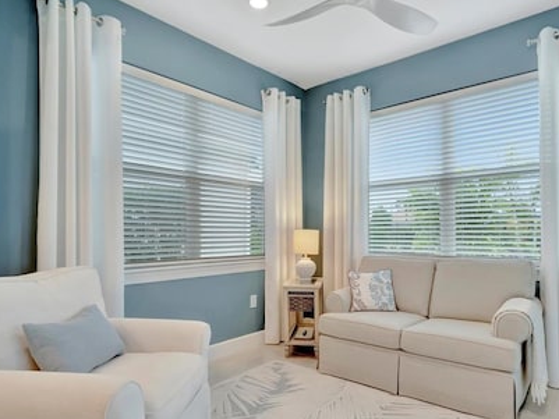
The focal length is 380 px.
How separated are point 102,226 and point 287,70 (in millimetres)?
2334

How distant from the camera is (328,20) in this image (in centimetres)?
294

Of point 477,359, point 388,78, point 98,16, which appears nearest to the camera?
point 477,359

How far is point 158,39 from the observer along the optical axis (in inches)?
121

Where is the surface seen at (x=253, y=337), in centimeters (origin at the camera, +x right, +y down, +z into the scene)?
(-24, 124, 363)

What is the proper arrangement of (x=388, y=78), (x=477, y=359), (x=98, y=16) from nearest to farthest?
(x=477, y=359), (x=98, y=16), (x=388, y=78)

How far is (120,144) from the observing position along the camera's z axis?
2.69m

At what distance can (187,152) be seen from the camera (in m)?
3.27

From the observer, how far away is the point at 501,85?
118 inches

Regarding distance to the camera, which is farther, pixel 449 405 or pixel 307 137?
pixel 307 137

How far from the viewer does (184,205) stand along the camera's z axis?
3.23 m

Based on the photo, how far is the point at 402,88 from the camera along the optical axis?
359cm

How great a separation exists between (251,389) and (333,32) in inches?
110

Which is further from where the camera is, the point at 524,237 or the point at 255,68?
the point at 255,68

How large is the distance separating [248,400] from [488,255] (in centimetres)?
218

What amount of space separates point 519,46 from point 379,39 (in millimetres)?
1072

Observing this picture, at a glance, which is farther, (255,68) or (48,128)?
(255,68)

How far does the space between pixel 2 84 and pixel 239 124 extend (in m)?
1.83

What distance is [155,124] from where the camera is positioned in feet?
10.1

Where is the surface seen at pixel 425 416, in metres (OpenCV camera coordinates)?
(0.88, 1.25, 2.17)

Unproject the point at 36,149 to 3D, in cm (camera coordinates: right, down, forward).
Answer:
(-143, -35, 240)

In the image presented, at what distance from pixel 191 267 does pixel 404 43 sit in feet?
8.63

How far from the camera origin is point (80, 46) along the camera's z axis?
2.53 meters
